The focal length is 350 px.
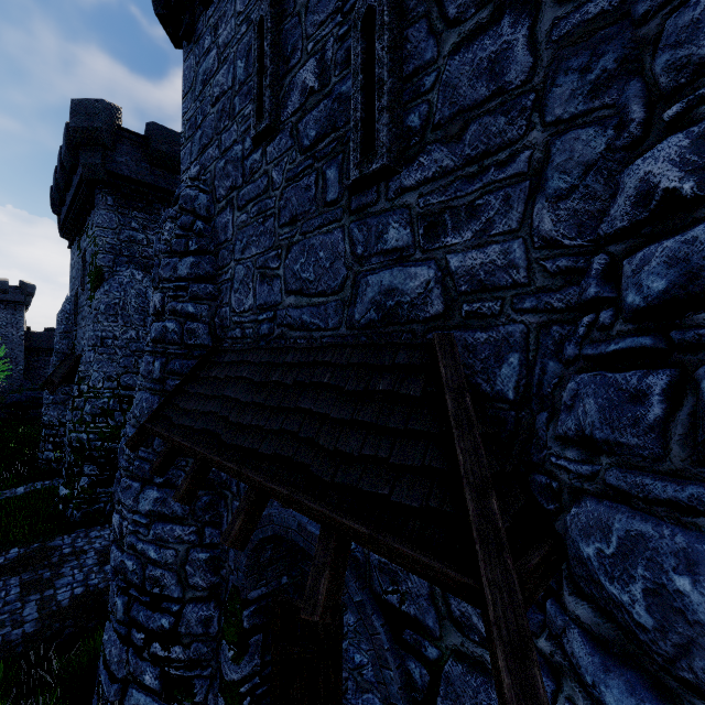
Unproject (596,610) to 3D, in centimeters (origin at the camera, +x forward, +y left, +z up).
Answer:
(182, -126, -134)

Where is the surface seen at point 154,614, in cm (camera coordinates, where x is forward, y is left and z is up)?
(577, 324, -428)

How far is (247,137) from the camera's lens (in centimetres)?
556

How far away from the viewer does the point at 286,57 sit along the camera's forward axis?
479cm

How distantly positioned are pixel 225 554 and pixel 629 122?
7.04 meters

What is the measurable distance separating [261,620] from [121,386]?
12688 mm

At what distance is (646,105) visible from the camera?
2.02 meters

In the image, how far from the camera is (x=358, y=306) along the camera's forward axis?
146 inches

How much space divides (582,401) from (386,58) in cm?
350

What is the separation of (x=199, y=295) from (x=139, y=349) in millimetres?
11311

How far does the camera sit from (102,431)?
46.5ft

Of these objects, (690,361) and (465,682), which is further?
(465,682)

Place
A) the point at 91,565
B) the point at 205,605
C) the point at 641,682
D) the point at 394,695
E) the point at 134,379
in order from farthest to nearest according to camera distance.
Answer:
the point at 134,379
the point at 91,565
the point at 205,605
the point at 394,695
the point at 641,682

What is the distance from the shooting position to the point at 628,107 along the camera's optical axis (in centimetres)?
208

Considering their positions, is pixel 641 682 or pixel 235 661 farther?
pixel 235 661

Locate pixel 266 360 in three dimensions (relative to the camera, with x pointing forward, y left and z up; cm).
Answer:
(442, 108, -10)

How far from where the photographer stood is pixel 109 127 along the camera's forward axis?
14.9 metres

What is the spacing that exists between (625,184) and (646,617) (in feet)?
7.21

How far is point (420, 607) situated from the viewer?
3076mm

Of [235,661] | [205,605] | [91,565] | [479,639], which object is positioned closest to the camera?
[479,639]

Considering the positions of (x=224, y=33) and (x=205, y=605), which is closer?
(x=205, y=605)

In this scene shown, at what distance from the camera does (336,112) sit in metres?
4.02

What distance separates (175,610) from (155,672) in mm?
938
